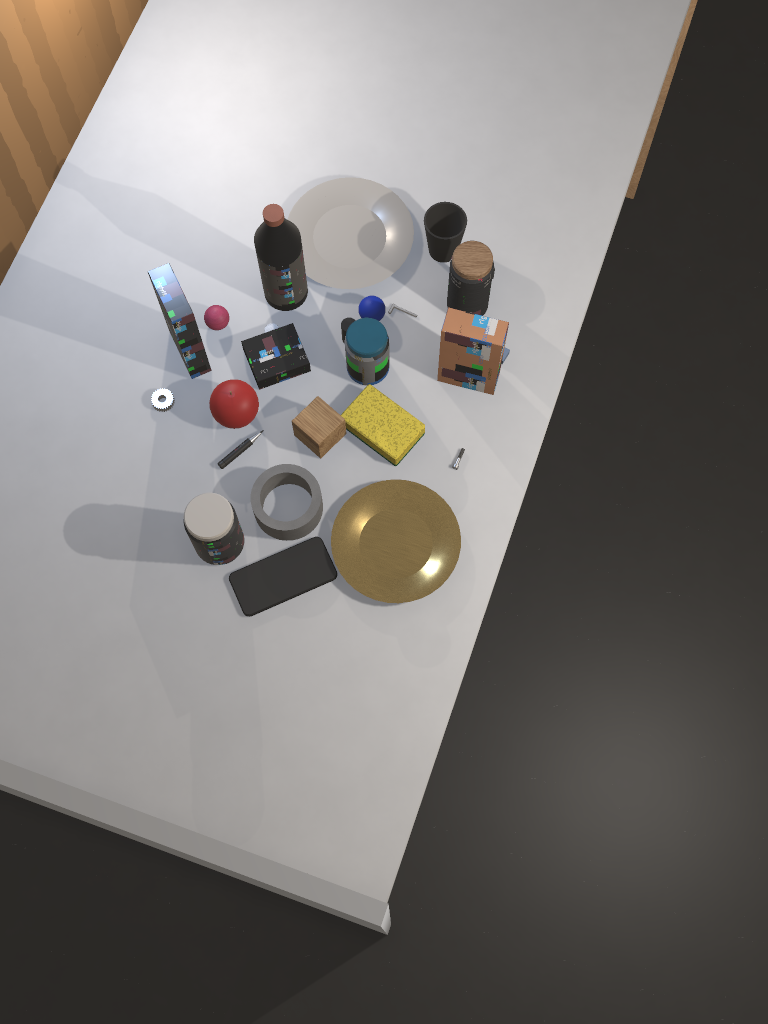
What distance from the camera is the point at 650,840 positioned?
2.35 meters

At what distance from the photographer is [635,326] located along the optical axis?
271.6 cm

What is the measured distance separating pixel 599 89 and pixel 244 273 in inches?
27.05

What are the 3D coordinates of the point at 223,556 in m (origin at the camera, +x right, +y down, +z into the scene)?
(-0.231, 0.064, 1.755)

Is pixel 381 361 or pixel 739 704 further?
pixel 739 704

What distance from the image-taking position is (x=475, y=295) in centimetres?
184.1

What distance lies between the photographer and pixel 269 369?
1867mm

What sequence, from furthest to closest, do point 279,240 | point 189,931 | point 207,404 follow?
point 189,931 → point 207,404 → point 279,240

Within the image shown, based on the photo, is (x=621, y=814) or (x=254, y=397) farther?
(x=621, y=814)

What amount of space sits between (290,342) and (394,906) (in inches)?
43.64

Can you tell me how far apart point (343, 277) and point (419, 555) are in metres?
0.48

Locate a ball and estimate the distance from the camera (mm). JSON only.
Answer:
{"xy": [216, 317], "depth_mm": 1888}

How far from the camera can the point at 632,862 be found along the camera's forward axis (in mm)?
2334

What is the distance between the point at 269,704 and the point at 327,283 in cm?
67.1

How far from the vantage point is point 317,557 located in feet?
5.87

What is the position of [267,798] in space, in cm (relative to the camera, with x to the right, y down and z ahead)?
(-16.1, 39.5, 168.2)

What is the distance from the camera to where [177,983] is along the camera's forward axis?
2.27 metres

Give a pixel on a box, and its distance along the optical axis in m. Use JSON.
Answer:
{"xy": [276, 356], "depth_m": 1.874}

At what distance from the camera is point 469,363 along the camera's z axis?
5.921 feet
